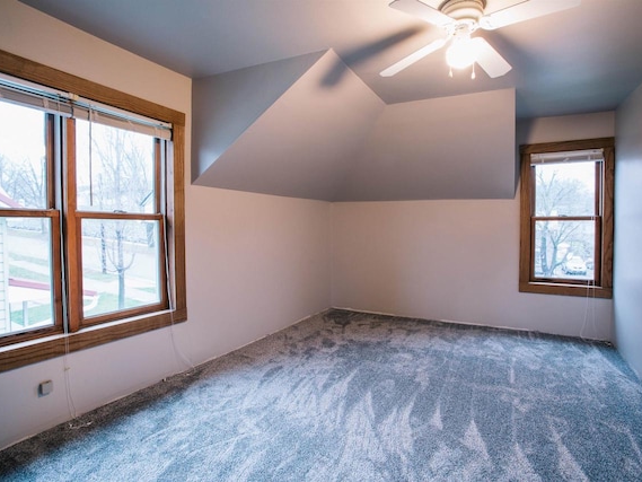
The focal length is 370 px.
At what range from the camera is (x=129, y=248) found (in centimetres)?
278

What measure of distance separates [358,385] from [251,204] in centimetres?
201

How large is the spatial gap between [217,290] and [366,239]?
7.61ft

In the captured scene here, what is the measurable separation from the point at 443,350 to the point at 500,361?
1.64 ft

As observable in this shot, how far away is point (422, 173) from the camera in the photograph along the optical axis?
4.17 metres

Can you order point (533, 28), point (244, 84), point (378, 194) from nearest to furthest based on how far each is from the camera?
point (533, 28)
point (244, 84)
point (378, 194)

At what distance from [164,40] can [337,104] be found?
4.51 feet

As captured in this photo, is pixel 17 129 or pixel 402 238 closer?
pixel 17 129

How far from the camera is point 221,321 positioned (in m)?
3.41

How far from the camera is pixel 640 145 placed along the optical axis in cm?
296

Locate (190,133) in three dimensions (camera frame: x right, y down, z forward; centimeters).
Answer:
(-108, -89, 306)

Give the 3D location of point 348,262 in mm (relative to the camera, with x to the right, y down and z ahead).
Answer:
(386, 303, 5165)

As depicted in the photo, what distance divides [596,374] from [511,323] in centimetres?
127

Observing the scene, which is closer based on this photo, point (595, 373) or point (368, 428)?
point (368, 428)

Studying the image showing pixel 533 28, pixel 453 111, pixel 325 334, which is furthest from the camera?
pixel 325 334

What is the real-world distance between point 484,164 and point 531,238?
1.06 m

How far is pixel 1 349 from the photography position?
6.68 feet

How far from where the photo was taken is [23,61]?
80.6 inches

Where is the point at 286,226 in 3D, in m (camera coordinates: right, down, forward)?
(-0.40, -0.17, 4.30)

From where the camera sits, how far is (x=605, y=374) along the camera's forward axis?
9.62 feet

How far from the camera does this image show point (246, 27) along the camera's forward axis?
87.4 inches

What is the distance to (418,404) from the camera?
2477 millimetres

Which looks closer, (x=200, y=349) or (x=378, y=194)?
(x=200, y=349)
